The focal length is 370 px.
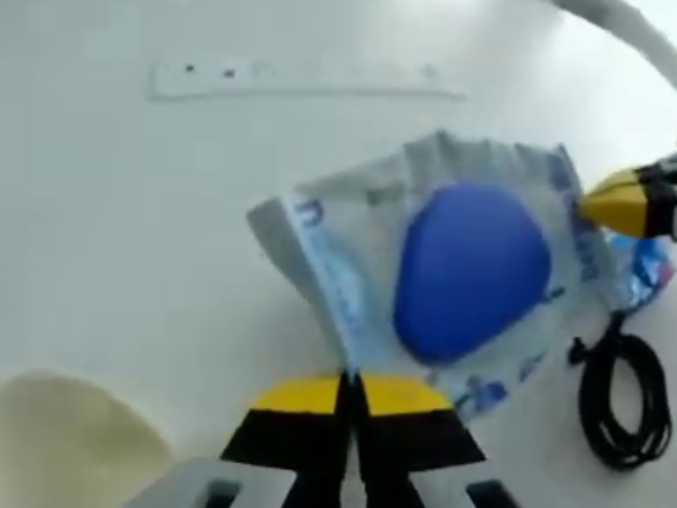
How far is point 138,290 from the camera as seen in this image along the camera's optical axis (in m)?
0.165

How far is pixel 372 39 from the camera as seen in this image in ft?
1.123

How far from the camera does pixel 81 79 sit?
22.3cm

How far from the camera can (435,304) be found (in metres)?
0.140

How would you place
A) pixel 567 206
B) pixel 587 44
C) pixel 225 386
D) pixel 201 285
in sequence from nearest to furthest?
pixel 225 386 → pixel 201 285 → pixel 567 206 → pixel 587 44

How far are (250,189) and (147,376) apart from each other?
0.119 m

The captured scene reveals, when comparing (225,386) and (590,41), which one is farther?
(590,41)

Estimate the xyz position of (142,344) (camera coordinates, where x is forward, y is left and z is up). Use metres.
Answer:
(0.153, 0.091, -0.044)

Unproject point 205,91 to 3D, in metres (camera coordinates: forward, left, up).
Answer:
(0.244, 0.101, 0.118)

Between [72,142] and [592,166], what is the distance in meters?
0.484

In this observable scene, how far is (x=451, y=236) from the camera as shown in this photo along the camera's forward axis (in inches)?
5.80

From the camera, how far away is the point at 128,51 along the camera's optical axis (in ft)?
0.823

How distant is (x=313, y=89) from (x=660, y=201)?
0.260m

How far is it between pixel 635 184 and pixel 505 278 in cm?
11.9

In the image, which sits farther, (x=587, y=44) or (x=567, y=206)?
(x=587, y=44)

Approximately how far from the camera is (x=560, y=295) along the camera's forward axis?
198mm

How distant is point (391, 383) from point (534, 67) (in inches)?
20.78

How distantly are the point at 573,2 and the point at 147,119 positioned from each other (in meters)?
2.702

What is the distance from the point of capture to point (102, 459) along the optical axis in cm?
12.0

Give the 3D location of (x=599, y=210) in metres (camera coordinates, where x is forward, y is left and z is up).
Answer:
(0.185, -0.159, 0.023)

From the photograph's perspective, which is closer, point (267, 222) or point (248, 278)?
point (267, 222)

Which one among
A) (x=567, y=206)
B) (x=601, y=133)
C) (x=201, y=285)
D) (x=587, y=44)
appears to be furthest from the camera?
(x=587, y=44)

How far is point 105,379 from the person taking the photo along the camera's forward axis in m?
0.139
